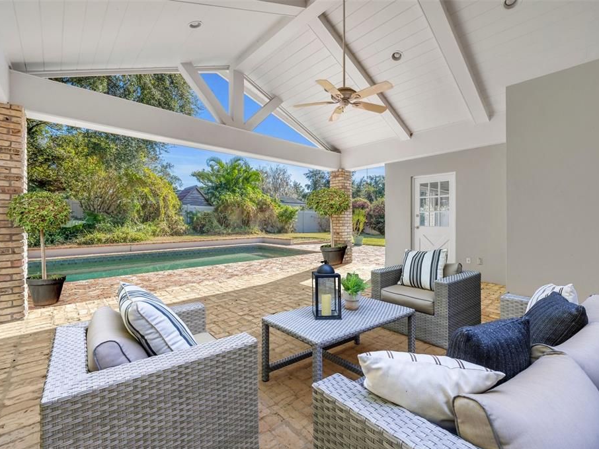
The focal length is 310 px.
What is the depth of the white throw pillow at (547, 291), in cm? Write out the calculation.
Endpoints: (527, 303), (577, 295)
Physical span ≈ 29.2 cm
Span in pixels = √((577 - 527)² + (303 - 295)²) = 51 px
Distance from the camera = focal length · physical span / span in pixels = 310 · 29.2 / 51 = 177.5 cm
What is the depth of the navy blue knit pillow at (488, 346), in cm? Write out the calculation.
Endpoints: (447, 349), (531, 349)
Physical span ≈ 28.4 cm
Span in pixels = 531 - 447 = 84 px
Distance from the camera = focal length · physical span / span in pixels = 310 · 28.4 / 84 = 104.8 cm
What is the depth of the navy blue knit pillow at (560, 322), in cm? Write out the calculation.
Endpoints: (525, 317), (587, 317)
Physical span ≈ 27.4 cm
Span in pixels = 587 - 525 = 62 px
Distance from the camera = focal length · physical span / span in pixels = 310 · 27.4 / 62 = 137.0 cm
